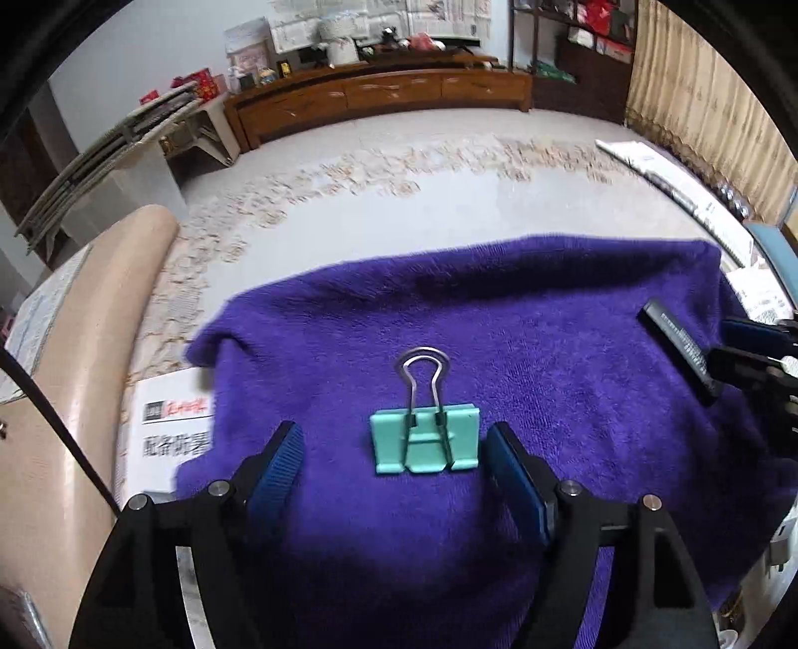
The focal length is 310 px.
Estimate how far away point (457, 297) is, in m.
0.154
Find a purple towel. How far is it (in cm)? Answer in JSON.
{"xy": [417, 562], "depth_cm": 10.2}
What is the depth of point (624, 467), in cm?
10.8
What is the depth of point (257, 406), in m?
0.122
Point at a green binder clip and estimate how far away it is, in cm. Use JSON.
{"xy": [422, 440], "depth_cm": 11.6}
